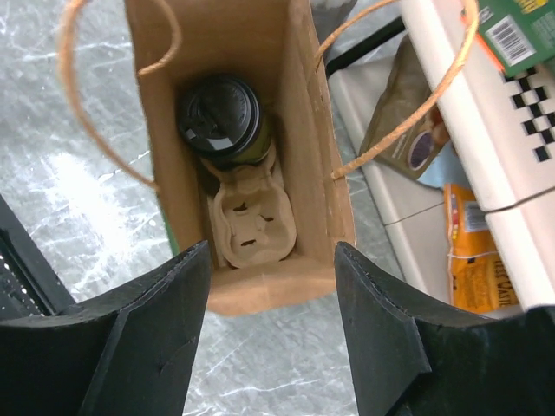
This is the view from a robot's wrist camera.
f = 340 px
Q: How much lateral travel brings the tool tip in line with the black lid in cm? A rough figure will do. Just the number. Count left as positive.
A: 6
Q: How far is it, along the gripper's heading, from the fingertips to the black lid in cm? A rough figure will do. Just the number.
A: 21
